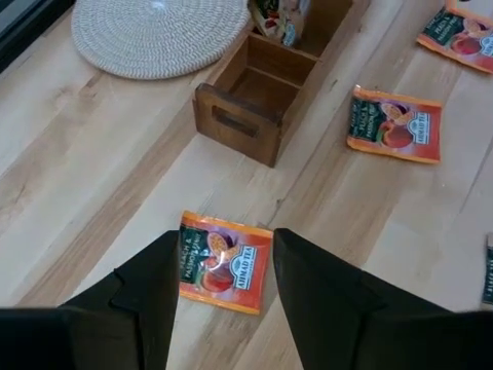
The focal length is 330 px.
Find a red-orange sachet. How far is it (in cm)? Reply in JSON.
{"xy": [224, 261], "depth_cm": 25.4}
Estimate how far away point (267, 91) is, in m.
0.305
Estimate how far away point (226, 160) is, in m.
0.293
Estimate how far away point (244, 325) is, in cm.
24.1
